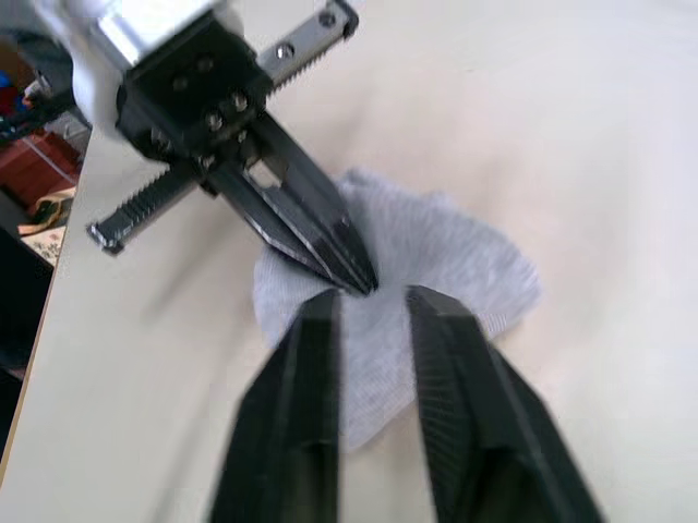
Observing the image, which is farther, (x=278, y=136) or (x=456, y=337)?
(x=278, y=136)

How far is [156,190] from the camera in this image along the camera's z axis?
146mm

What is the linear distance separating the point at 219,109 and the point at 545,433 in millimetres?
126

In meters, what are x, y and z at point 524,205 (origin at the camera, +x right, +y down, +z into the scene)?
(0.067, -0.020, 0.162)

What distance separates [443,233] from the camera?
0.456 feet

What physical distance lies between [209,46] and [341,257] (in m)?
0.077

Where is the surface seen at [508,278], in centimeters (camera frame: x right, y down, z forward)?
(4.8, 0.6, 12.6)

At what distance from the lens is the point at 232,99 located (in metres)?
0.137

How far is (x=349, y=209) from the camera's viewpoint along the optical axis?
15.2cm

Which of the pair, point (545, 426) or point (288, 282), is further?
point (288, 282)

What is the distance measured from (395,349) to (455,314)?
0.043 m

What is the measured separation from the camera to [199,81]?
0.130m

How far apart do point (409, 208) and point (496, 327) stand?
4.9cm

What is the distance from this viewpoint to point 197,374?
166mm

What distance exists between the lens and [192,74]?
12.8 cm

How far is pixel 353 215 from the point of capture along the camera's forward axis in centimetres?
15.2

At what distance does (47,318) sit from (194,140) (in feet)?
0.498

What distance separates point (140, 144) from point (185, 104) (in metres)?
0.044

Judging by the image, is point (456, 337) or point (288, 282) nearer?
point (456, 337)

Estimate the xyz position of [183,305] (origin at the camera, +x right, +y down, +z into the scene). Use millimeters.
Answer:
(-76, 22, 195)

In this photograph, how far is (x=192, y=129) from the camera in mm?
133
